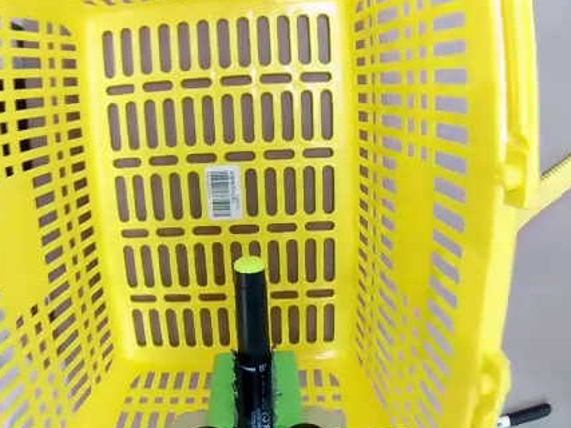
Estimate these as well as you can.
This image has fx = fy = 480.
Prompt: Between the pen at x=250, y=377 and the spot at x=223, y=166, which is nearer the lens?
Response: pen at x=250, y=377

Prompt: Between the spot at x=14, y=55 and the basket floor at x=214, y=113, which is nearer the lens?
Response: spot at x=14, y=55

Prompt: Between the spot at x=498, y=165 and the spot at x=563, y=202, which is nearer the lens?
Response: spot at x=498, y=165

Prompt: Between the spot at x=76, y=154 and the spot at x=495, y=252, which is nearer the lens?
Response: spot at x=495, y=252

